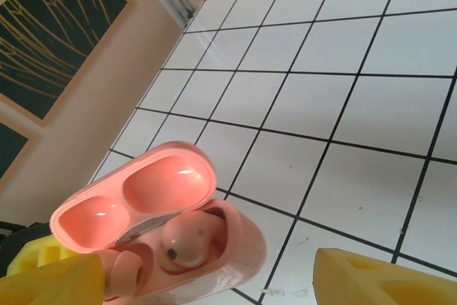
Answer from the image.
The case seen at x=244, y=256: lateral and vertical shift needed to align the TCP?
=> 0.011 m to the right and 0.003 m up, roughly.
What's the range from the camera to the case seen at x=244, y=256?
=> It's about 0.093 m away.
